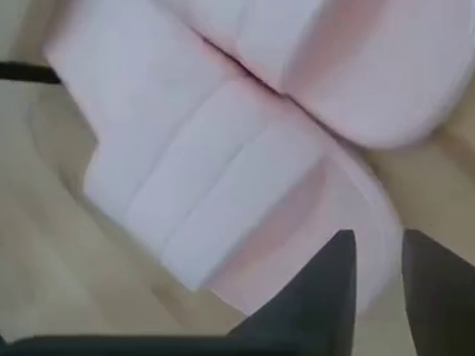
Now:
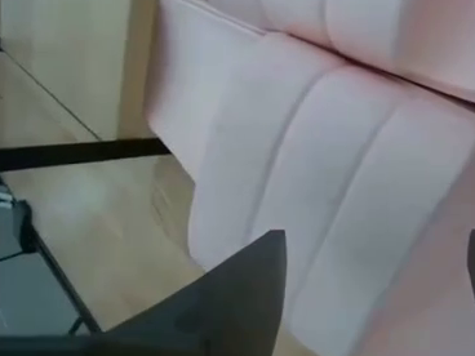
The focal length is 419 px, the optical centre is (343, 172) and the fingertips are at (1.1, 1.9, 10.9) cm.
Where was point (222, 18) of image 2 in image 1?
out of view
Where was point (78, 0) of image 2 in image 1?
out of view
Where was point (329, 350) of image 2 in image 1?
[189, 280]
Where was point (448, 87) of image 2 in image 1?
[314, 112]
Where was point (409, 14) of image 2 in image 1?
[300, 55]
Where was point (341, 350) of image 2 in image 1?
[197, 281]
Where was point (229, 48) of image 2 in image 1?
[147, 18]
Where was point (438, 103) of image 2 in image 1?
[303, 122]
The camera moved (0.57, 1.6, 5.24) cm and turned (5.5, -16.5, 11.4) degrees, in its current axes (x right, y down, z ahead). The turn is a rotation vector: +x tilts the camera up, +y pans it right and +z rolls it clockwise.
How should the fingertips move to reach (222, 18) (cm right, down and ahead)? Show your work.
Match in image 1: out of view, so can't triangulate
Depth: about 17.5 cm
Right of the camera = (x - centre x) * depth / focal length = (222 - 343) * 17.5 / 419 = -5.1 cm
Down from the camera = (y - centre y) * depth / focal length = (18 - 172) * 17.5 / 419 = -6.4 cm
Offset = (right, down, depth) - fingertips = (-5.1, -6.4, 17.5) - (1.1, 1.9, 10.9) = (-6.2, -8.3, 6.6) cm
Would closing now pinch that exact spot? no
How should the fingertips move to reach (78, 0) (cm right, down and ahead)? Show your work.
Match in image 1: out of view, so can't triangulate
Depth: about 22.8 cm
Right of the camera: about -14.6 cm
Down from the camera: about -9.5 cm
Offset = (right, down, depth) - fingertips = (-14.6, -9.5, 22.8) - (1.1, 1.9, 10.9) = (-15.7, -11.4, 11.9) cm
Would closing now pinch that exact spot? no
